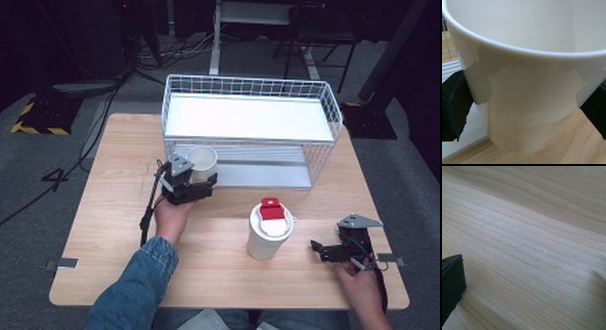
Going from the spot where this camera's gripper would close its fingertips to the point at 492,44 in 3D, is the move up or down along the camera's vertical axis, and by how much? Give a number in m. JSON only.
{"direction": "up", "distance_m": 0.017}

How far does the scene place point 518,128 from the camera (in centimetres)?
7.4

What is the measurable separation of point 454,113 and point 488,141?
117 millimetres

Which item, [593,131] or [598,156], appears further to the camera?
[593,131]

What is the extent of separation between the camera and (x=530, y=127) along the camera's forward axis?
73mm

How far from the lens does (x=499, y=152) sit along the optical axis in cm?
16.8

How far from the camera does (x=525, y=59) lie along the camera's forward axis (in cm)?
4.1

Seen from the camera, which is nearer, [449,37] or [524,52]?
[524,52]

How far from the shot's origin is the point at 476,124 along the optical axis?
0.173 m

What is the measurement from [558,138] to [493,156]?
3.37 inches

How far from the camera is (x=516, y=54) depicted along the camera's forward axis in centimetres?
4.0

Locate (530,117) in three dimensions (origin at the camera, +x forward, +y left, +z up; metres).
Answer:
(0.066, -0.003, -0.016)

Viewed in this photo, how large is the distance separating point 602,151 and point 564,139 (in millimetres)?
50

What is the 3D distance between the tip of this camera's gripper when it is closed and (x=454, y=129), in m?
0.059

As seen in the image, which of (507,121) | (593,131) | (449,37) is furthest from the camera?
(449,37)

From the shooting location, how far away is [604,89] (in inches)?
3.16

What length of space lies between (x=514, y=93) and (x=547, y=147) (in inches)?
6.04

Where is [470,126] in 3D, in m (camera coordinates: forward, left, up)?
(0.170, 0.063, -0.052)

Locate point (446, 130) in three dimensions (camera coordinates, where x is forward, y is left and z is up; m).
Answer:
(0.071, 0.039, -0.024)

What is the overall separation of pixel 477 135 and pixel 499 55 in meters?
0.147

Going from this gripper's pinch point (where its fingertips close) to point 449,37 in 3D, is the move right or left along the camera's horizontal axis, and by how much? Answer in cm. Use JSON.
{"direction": "left", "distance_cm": 17.2}

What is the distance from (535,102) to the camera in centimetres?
5.7

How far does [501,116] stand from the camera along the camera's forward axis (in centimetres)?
7.0

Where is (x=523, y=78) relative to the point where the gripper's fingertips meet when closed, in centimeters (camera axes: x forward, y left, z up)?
(-6.6, 0.4, 0.8)

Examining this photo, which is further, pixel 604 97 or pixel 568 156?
pixel 568 156

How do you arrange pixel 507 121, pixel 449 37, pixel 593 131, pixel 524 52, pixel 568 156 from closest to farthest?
1. pixel 524 52
2. pixel 507 121
3. pixel 568 156
4. pixel 593 131
5. pixel 449 37
